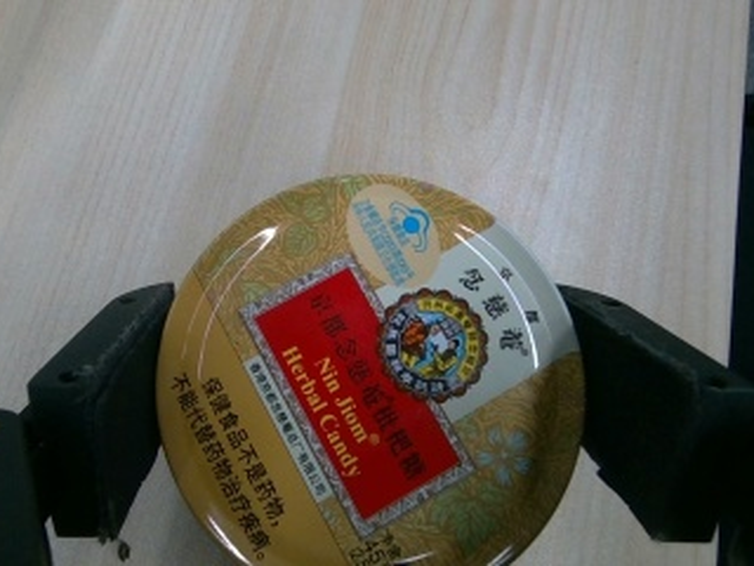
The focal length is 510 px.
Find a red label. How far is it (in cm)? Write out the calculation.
Location: (389, 451)
Edge pixels: (302, 294), (411, 489)
Span in pixels = √((411 − 302)² + (489 − 294)²) = 223 px
Actual span ≈ 3.3 cm
Depth = focal length × actual span / span in pixels = 510 × 3.3 / 223 = 7.5 cm
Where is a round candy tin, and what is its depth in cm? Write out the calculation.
Location: (368, 385)
Edge pixels: (159, 370), (580, 370)
Span in pixels = 580 − 159 = 421 px
Actual span ≈ 6.5 cm
Depth = focal length × actual span / span in pixels = 510 × 6.5 / 421 = 7.9 cm
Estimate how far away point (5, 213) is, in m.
0.120
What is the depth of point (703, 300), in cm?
12.6
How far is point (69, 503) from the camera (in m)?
0.068
